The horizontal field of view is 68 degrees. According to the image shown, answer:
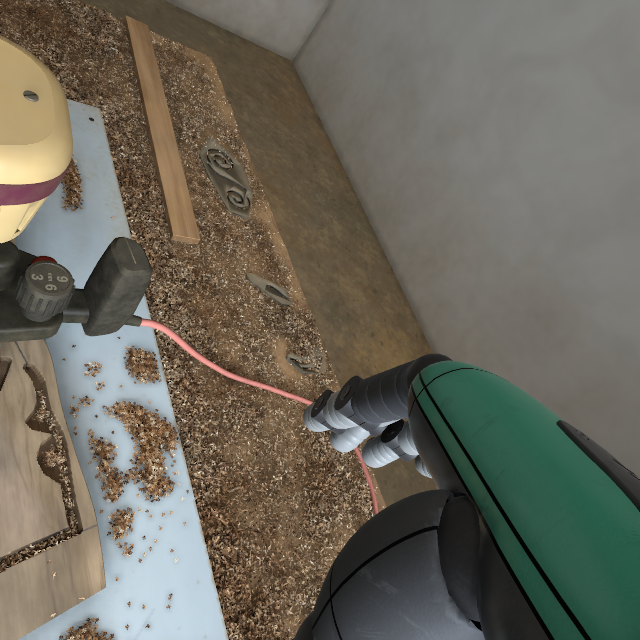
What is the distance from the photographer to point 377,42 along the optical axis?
2.635 metres

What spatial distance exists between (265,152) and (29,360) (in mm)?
2150

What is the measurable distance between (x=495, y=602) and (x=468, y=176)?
2361 mm

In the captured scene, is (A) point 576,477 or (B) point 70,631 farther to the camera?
(B) point 70,631

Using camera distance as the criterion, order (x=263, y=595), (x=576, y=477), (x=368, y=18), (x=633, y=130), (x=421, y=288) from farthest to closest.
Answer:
1. (x=368, y=18)
2. (x=421, y=288)
3. (x=633, y=130)
4. (x=263, y=595)
5. (x=576, y=477)

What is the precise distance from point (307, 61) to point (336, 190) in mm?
1060

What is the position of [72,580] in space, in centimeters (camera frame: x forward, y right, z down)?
(37.2, -19.4, 20.4)

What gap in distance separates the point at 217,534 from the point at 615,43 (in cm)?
216.5

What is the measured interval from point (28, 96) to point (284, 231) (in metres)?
1.916

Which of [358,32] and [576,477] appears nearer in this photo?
[576,477]

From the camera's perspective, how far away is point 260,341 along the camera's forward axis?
2.206 ft

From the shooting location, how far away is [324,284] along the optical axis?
2.125m

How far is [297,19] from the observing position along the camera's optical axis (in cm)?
294.0

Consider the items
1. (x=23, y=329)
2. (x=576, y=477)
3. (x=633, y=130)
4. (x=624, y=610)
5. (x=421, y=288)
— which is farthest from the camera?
(x=421, y=288)

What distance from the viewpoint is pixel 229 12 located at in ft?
9.052

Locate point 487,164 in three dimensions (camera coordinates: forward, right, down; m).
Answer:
(2.155, 0.758, -0.704)

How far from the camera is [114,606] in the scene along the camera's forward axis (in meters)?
0.403

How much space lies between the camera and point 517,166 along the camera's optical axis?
6.736ft

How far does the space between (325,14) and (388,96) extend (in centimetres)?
84.3

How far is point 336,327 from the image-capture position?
2019 millimetres

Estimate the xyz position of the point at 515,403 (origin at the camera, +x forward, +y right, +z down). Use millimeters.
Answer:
(108, 44, 19)

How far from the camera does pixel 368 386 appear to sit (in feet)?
0.541

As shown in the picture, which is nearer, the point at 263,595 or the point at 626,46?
the point at 263,595
